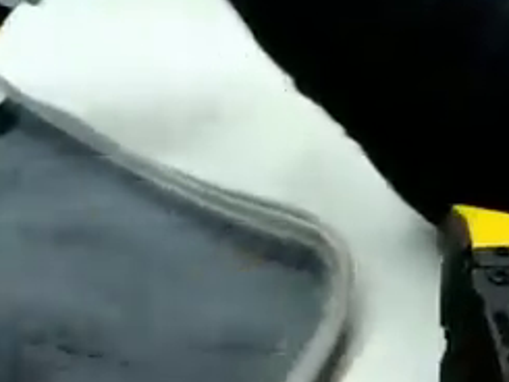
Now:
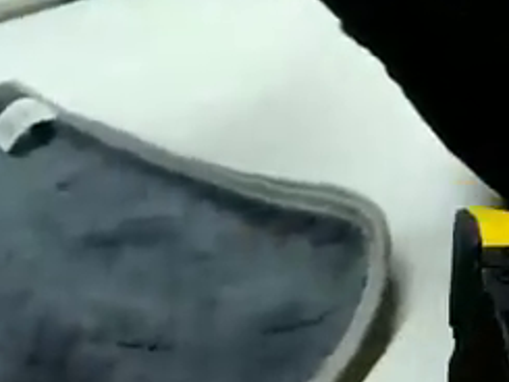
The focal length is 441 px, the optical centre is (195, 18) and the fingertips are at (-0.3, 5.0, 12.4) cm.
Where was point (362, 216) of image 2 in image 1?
[325, 244]
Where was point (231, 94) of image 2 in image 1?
[202, 101]
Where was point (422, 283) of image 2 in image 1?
[378, 320]
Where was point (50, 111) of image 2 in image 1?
[3, 93]
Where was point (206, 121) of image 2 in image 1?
[168, 122]
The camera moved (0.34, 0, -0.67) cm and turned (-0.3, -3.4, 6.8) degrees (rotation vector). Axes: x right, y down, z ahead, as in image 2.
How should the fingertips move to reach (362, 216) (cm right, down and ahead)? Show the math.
Same point in image 1: (325, 244)
Lens distortion: too large to triangulate
Estimated depth ≈ 15.7 cm
Right of the camera ≈ 6.8 cm
Down from the camera ≈ 8.1 cm
Offset = (right, down, depth) - fingertips = (6.8, 8.1, 15.7) - (-0.3, 5.0, 12.4) = (7.1, 3.1, 3.3) cm
If I closed now, would that point be between the fingertips? no
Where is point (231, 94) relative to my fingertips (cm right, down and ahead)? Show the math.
Same point in image 1: (202, 101)
Lens distortion: small
Without the rotation = (202, 101) rotated by (0.3, 3.4, -6.8) degrees = (238, 96)
Parallax in x = 238 - 231 = 7 px, too small to triangulate
Estimated depth ≈ 36.7 cm
Right of the camera = (x - centre x) × depth / focal length = (231 - 195) × 36.7 / 441 = 3.0 cm
Down from the camera = (y - centre y) × depth / focal length = (94 - 18) × 36.7 / 441 = 6.3 cm
Offset = (right, down, depth) - fingertips = (3.0, 6.3, 36.7) - (-0.3, 5.0, 12.4) = (3.3, 1.3, 24.3) cm
If I closed now, would that point be between the fingertips? no
